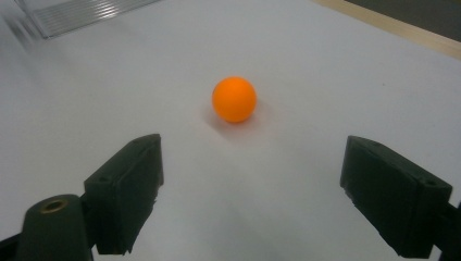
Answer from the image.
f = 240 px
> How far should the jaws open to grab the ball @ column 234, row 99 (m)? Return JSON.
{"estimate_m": 0.040}
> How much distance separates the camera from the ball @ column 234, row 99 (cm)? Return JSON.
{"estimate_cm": 20.1}
